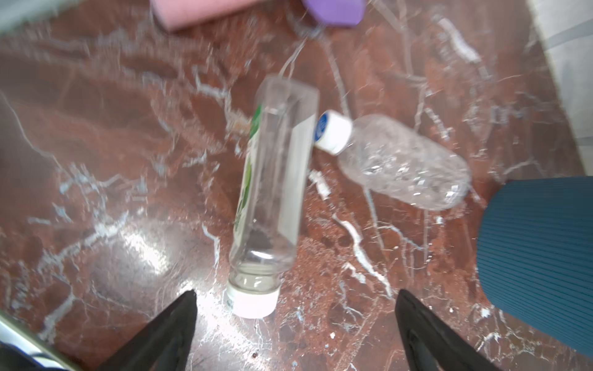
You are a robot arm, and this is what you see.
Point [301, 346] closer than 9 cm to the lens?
nope
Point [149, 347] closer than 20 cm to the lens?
yep
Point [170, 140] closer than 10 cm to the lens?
nope
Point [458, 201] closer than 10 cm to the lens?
nope
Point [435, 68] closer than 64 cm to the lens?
yep
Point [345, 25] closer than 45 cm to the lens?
yep
